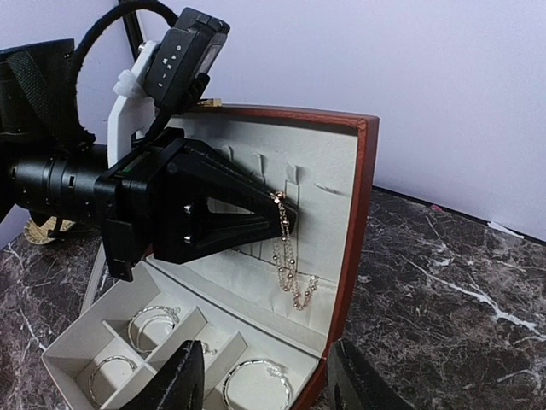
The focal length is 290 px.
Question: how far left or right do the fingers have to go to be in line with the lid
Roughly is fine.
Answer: right by 3 cm

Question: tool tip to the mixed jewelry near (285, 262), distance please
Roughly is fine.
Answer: 12 cm

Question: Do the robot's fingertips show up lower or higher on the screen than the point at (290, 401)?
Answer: higher

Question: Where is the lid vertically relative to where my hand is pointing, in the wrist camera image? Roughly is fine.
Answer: up by 4 cm

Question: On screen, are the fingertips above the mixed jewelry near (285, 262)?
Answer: no

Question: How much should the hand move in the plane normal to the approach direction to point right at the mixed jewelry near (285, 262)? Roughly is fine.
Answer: right by 1 cm / down by 4 cm

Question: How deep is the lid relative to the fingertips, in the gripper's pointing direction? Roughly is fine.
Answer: 10 cm

